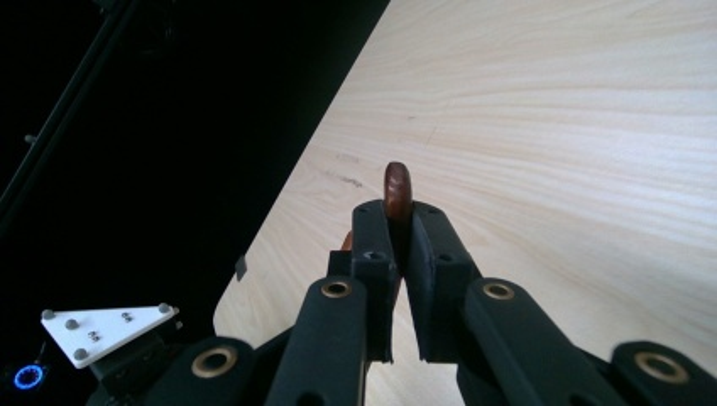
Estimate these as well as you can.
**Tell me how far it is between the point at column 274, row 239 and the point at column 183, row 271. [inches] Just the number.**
28.9

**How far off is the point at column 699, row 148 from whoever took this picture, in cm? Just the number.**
16.1

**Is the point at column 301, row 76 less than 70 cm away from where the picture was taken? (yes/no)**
No.

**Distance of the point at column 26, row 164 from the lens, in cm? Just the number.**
86.8

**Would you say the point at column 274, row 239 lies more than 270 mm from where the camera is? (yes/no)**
Yes.

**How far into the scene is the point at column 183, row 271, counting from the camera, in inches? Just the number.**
42.4

